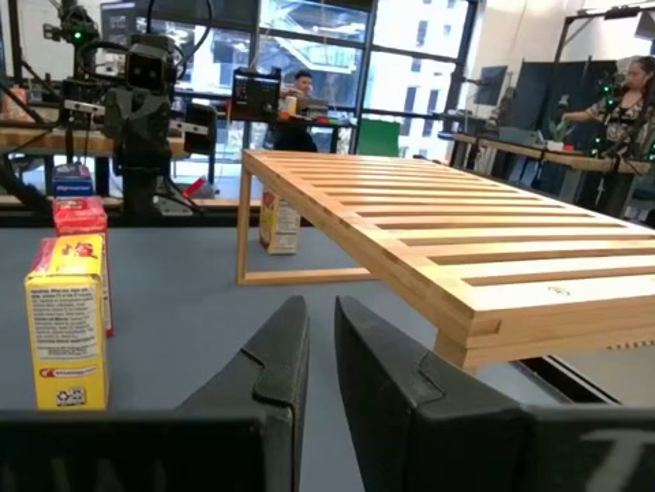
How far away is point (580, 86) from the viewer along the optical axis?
11.257ft

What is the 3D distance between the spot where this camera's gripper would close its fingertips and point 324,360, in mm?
334

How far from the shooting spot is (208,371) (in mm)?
383

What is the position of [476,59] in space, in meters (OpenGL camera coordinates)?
(1.436, 1.809, -4.351)

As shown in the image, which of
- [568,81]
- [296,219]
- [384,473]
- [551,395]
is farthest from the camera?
[568,81]

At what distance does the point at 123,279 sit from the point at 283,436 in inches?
20.30

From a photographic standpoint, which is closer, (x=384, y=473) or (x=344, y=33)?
(x=384, y=473)

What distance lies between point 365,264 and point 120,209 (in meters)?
0.565

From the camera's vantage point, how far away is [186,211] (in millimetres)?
738

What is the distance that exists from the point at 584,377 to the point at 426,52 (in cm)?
429.2

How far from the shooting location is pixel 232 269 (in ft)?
1.908

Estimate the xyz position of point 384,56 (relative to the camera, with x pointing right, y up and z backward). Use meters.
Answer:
(0.510, 1.741, -4.064)

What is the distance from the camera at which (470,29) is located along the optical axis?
428.5cm

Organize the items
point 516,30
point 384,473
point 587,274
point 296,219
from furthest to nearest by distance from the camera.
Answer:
point 516,30
point 296,219
point 587,274
point 384,473

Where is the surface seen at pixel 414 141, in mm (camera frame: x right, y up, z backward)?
(845, 1038, -4431)

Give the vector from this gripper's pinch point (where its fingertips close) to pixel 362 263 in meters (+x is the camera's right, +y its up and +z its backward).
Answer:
(0.019, 0.007, -0.156)

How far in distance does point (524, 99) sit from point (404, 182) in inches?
153.59

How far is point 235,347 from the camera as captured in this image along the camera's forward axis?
0.422 m

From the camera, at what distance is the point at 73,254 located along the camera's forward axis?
264 millimetres

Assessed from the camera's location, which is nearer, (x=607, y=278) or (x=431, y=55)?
(x=607, y=278)

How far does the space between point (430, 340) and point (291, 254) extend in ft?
0.840

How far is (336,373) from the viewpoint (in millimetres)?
413

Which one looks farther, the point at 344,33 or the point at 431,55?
the point at 431,55

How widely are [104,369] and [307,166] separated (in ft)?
0.847

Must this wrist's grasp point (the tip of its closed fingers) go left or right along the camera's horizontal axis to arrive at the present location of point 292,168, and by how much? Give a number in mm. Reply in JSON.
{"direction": "left", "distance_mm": 35}

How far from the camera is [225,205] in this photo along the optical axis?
0.772m

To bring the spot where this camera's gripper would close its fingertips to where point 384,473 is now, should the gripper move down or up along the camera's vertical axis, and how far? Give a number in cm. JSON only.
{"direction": "down", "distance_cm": 2.0}
